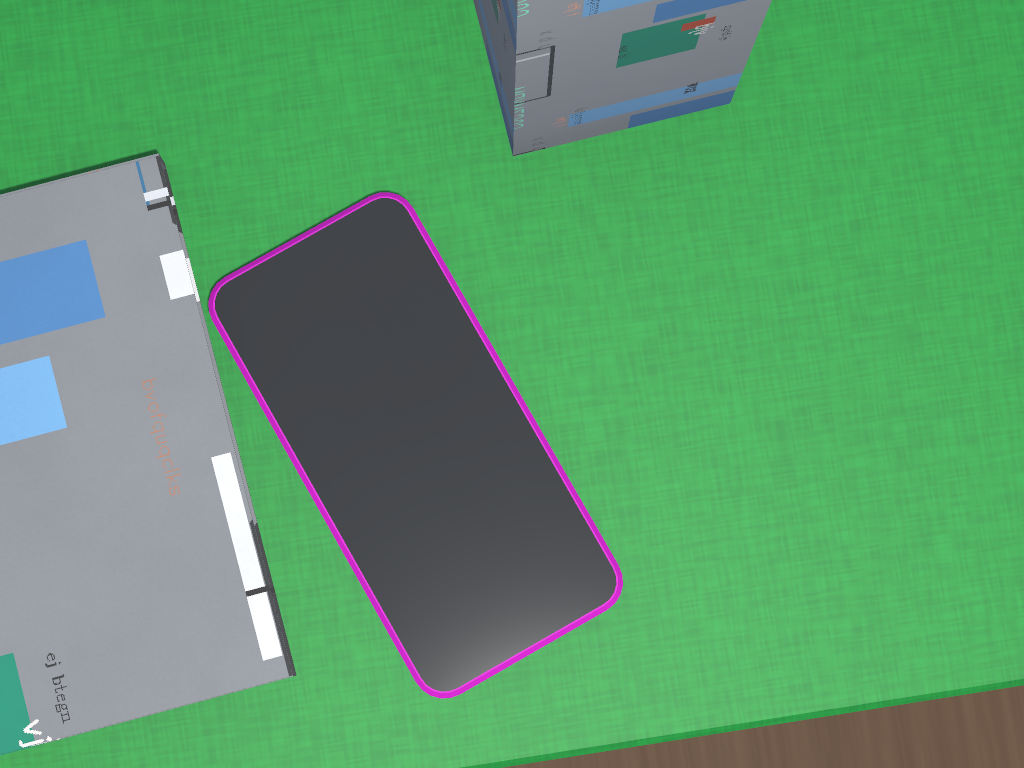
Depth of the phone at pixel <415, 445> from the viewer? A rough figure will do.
~74 cm
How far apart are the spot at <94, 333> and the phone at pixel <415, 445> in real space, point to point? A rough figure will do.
~10 cm
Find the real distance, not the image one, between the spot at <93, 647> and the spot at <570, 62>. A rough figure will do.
~22 cm
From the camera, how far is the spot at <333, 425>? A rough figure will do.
~74 cm
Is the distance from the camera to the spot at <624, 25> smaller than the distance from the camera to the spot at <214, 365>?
yep
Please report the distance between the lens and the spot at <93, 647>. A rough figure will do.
~73 cm
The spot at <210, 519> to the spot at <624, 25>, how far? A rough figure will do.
~20 cm
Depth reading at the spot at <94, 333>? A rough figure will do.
~74 cm
